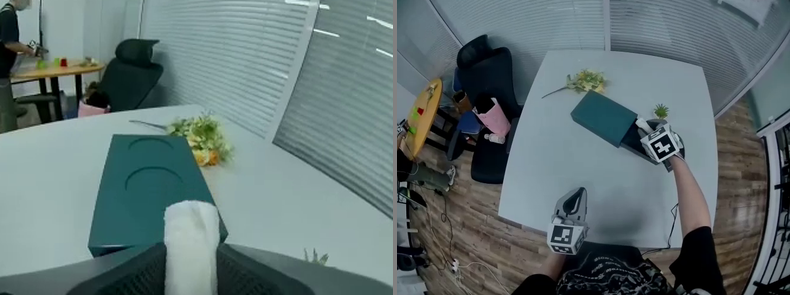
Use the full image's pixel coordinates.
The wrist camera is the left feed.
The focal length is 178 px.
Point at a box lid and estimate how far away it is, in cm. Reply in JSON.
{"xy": [146, 188], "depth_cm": 23.8}
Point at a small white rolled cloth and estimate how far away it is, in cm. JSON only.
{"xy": [190, 282], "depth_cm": 9.5}
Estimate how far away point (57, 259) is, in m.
0.187
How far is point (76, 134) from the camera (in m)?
0.456
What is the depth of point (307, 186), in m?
0.418
